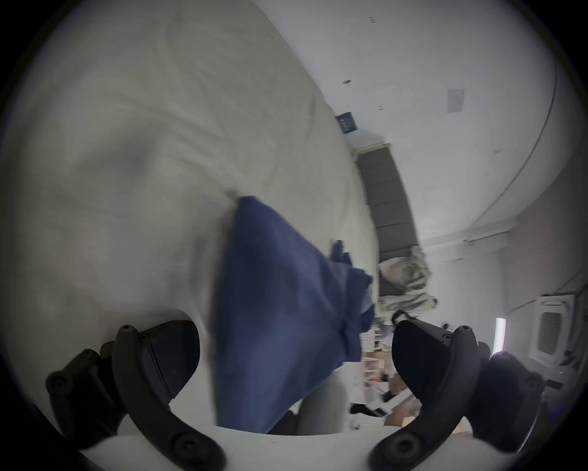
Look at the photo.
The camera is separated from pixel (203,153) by 10.2 cm.
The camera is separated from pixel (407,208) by 91.4 cm.
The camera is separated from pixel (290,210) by 20.1 cm.
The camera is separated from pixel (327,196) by 35.1 cm.
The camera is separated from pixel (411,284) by 74.9 cm.
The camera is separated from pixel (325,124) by 50.7 cm.
